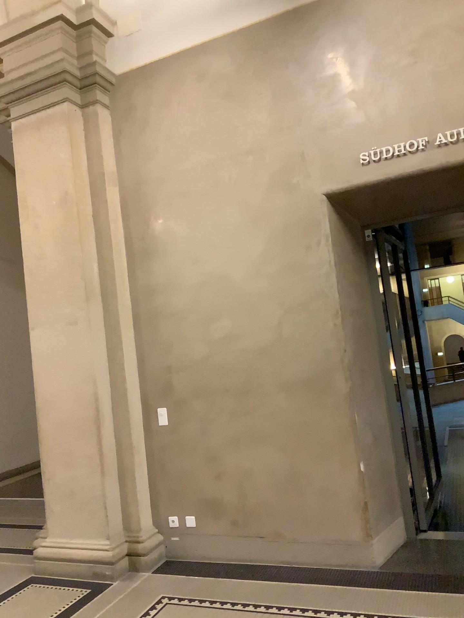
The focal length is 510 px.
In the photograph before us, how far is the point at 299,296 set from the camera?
3908 mm

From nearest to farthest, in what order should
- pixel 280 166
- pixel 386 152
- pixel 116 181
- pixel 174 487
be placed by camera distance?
pixel 386 152, pixel 280 166, pixel 174 487, pixel 116 181

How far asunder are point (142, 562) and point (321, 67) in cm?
413

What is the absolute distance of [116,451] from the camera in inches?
167

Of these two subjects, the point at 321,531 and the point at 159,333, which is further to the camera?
the point at 159,333

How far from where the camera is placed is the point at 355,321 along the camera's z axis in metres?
3.95

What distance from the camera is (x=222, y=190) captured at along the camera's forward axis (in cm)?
420

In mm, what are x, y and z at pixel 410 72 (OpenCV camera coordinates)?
(1272, -1626, 3631)

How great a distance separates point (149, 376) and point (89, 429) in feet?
2.13

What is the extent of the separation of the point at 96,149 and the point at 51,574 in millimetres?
3549

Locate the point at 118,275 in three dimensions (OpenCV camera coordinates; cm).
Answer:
(-98, -24, 450)

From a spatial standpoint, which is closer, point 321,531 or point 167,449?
point 321,531

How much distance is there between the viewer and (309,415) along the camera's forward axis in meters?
3.85

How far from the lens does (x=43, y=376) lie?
4383mm

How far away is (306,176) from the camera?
12.9ft

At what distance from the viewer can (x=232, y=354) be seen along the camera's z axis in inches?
162

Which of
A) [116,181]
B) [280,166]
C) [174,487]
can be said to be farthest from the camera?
[116,181]

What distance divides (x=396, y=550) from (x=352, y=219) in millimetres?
2580

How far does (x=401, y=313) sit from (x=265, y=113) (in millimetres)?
2016

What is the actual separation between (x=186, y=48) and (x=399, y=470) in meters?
3.96

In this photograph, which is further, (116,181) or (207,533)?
(116,181)

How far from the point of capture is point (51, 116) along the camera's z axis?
4465 millimetres

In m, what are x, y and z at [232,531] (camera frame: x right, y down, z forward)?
(0.01, 1.82, 4.07)
